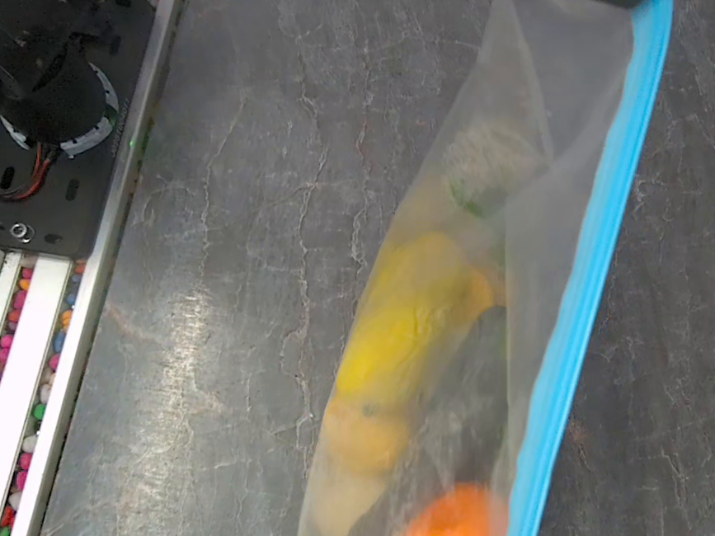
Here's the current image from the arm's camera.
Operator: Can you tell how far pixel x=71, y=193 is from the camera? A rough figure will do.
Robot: about 46 centimeters
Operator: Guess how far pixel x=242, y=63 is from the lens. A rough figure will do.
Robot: about 49 centimeters
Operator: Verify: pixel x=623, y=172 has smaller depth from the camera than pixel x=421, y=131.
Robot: yes
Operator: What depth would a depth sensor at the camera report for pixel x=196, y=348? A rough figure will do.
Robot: about 42 centimeters
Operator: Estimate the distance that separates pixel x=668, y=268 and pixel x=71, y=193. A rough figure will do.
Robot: about 45 centimeters
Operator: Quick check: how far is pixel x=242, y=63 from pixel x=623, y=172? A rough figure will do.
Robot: about 44 centimeters
